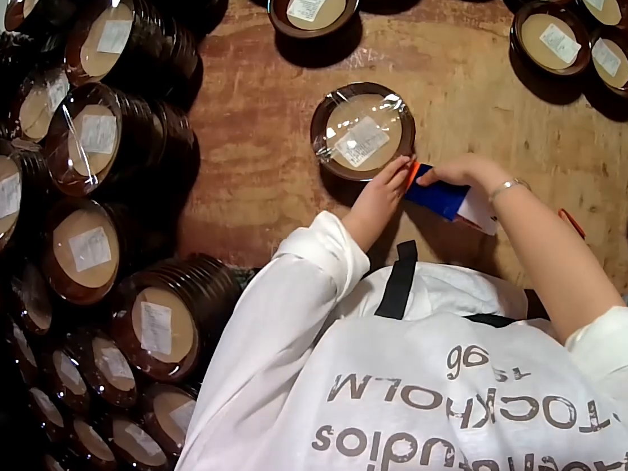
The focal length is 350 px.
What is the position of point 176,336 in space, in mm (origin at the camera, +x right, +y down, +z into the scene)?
(-192, 130, 433)

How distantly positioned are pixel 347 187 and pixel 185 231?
0.31 m

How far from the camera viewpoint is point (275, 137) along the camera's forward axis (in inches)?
22.39

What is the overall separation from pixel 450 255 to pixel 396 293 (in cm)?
18.5

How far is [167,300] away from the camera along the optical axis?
1.422 feet

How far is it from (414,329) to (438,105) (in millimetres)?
392

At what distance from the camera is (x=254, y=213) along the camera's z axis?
586 millimetres

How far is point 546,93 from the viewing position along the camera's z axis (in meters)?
0.47

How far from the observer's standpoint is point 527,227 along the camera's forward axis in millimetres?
268

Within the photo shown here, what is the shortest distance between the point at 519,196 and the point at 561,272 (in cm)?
9.2

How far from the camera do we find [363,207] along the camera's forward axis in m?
0.43

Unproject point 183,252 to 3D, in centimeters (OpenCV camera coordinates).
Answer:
(-25.1, 2.7, 62.9)

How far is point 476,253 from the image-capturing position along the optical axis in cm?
53.6

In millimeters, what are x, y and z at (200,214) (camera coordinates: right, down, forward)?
(-205, -40, 602)

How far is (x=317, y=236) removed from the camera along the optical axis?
1.231 feet

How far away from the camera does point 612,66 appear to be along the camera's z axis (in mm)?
405

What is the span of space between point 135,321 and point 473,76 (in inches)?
25.45

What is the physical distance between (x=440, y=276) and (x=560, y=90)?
1.336ft
